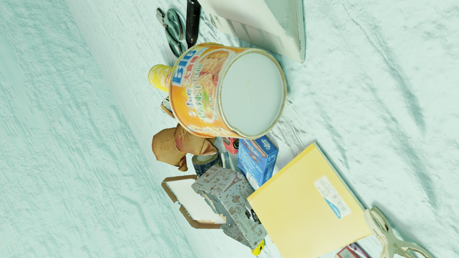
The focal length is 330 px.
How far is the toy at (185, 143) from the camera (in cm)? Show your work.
Endpoints: (161, 130), (217, 152)
Real size ≈ 15.2 cm
Size in the image = √((217 − 161)² + (152 − 130)²) = 60 px
Depth = focal length × real size ÷ size in the image = 330 × 15.2 ÷ 60 = 83.6 cm
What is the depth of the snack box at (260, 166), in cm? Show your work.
Endpoints: (257, 138), (257, 189)
Real size ≈ 10.1 cm
Size in the image = 189 − 138 = 51 px
Depth = focal length × real size ÷ size in the image = 330 × 10.1 ÷ 51 = 65.4 cm
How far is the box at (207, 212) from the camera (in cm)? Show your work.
Endpoints: (161, 183), (266, 231)
Real size ≈ 28.5 cm
Size in the image = √((266 − 161)² + (231 − 183)²) = 115 px
Depth = focal length × real size ÷ size in the image = 330 × 28.5 ÷ 115 = 81.8 cm
